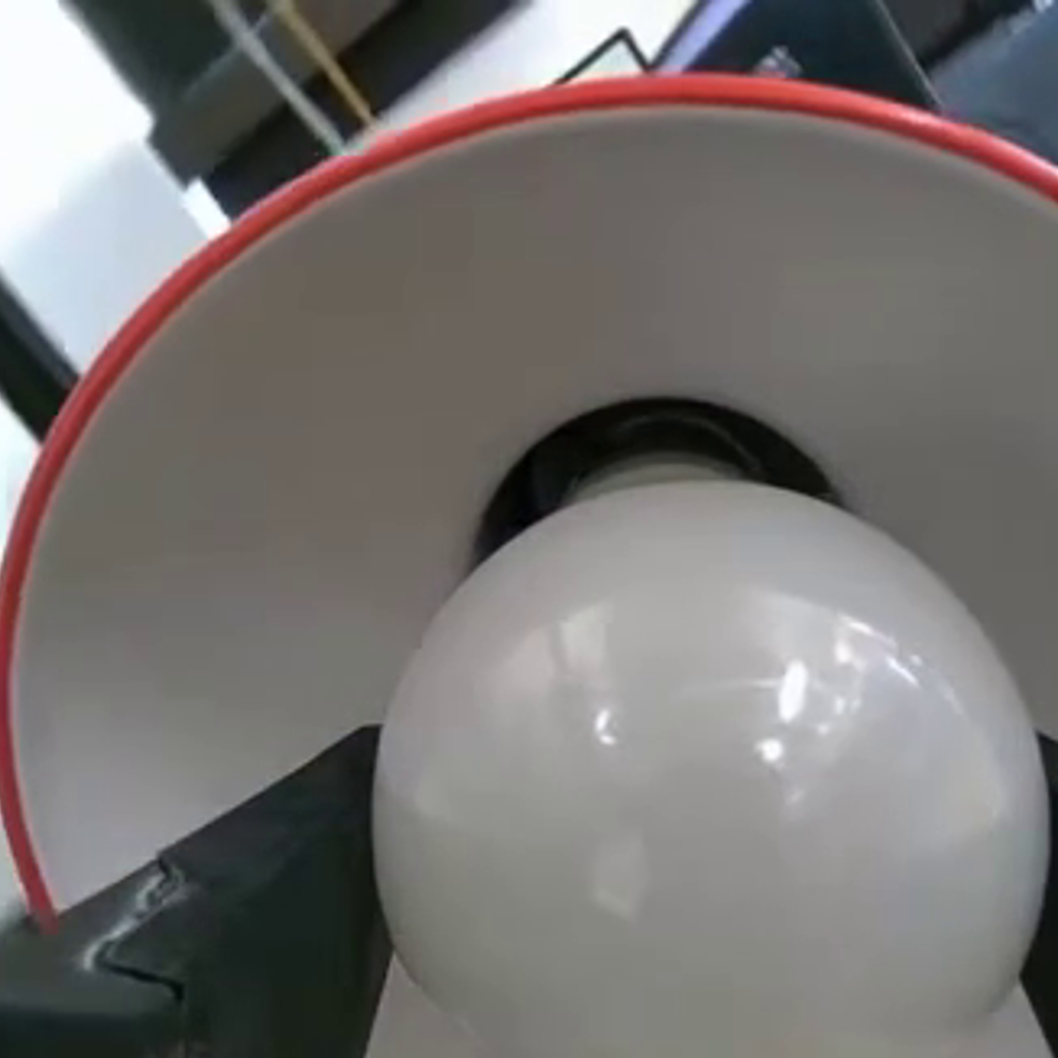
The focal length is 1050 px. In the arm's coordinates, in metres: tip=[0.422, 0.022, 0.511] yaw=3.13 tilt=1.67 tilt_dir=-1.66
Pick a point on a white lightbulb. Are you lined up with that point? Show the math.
White lightbulb: at (709, 812)
Going straight down, the gripper lands at: (699, 764)
Error right in the image: about 0.003 m
Error up in the image: about -0.029 m
Image right, in the arm's axes = (cos(yaw), sin(yaw)) = (cos(3.13), sin(3.13)) = (-1.000, 0.012)
Image up, in the arm's axes = (-sin(yaw), cos(yaw)) = (-0.012, -1.000)
Move = error right * image right + error up * image up = 0.003 * (-1.000, 0.012) + (-0.029) * (-0.012, -1.000) = (-0.003, 0.029) m
Target = tip + move = (0.422, 0.022) + (-0.003, 0.029) = (0.419, 0.051) m
Distance to move = sqrt((-0.003)^2 + 0.029^2) = 0.029 m
Lined up (within 0.02 m)? 0.029 >= 0.02, so no
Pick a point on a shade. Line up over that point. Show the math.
Shade: at (189, 423)
Going straight down, the gripper lands at: (699, 764)
Error right in the image: about -0.025 m
Error up in the image: about 0.010 m
Image right, in the arm's axes = (cos(yaw), sin(yaw)) = (cos(3.13), sin(3.13)) = (-1.000, 0.012)
Image up, in the arm's axes = (-sin(yaw), cos(yaw)) = (-0.012, -1.000)
Move = error right * image right + error up * image up = -0.025 * (-1.000, 0.012) + 0.010 * (-0.012, -1.000) = (0.025, -0.010) m
Target = tip + move = (0.422, 0.022) + (0.025, -0.010) = (0.447, 0.012) m
Distance to move = sqrt(0.025^2 + (-0.010)^2) = 0.027 m
Lined up before moving (within 0.02 m)? 0.027 >= 0.02, so no
